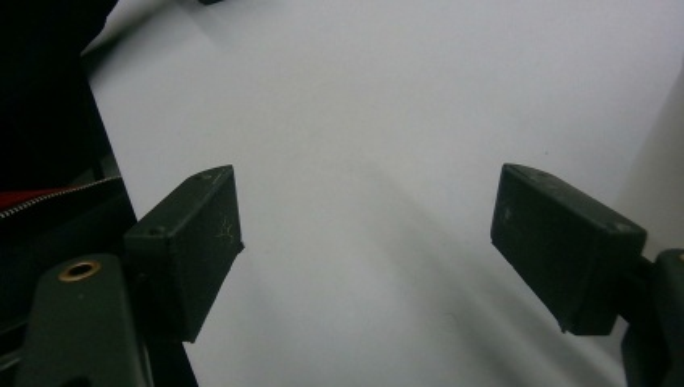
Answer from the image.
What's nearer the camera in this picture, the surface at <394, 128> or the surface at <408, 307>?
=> The surface at <408, 307>
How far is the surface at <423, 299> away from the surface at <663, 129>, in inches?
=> 4.9 inches
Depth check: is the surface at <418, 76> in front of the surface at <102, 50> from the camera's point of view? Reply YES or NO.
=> YES
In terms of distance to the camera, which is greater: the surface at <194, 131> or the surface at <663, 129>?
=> The surface at <194, 131>
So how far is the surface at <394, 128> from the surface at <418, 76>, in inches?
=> 1.6 inches
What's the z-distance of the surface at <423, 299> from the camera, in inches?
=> 5.7 inches
